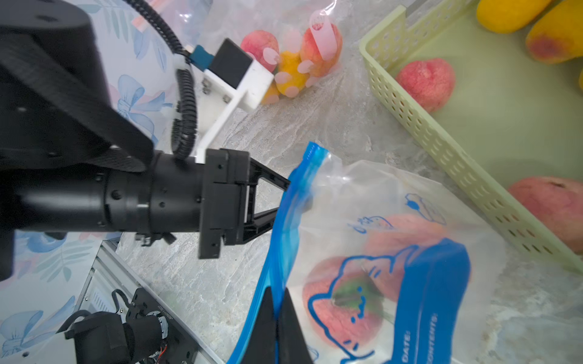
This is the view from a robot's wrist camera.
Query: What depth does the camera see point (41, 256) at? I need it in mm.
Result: 467 millimetres, roughly.
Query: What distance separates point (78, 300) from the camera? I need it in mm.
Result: Estimated at 537 millimetres.
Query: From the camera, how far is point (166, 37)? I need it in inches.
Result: The camera is 5.9 inches from point (166, 37).
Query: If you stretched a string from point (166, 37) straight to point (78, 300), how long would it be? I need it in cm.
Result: Just about 70.7 centimetres.
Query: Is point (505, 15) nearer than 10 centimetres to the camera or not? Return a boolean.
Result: False
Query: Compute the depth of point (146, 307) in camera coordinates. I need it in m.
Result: Estimated at 0.418 metres.
